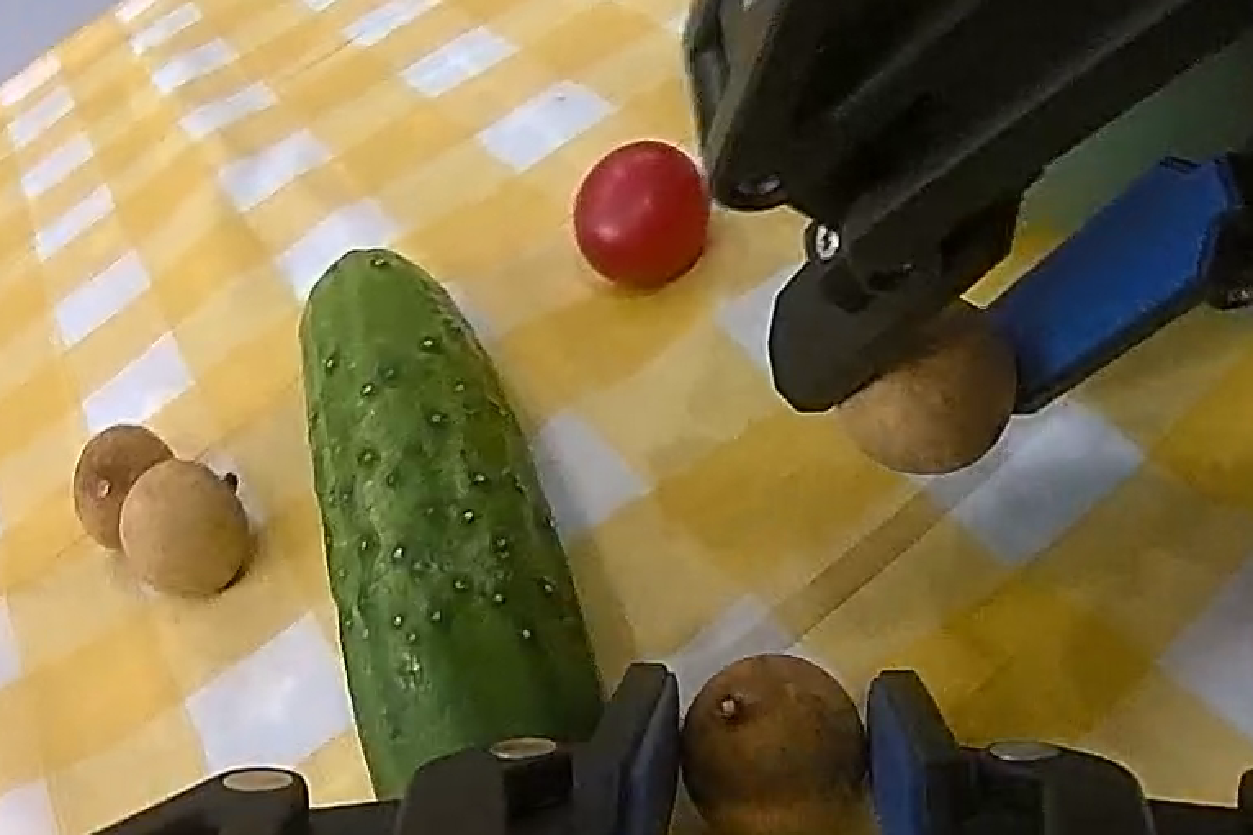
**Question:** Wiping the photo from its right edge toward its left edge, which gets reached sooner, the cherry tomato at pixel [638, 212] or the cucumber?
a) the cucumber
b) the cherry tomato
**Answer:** b)

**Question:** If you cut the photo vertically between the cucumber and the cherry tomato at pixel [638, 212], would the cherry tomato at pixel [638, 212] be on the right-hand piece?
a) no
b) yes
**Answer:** b)

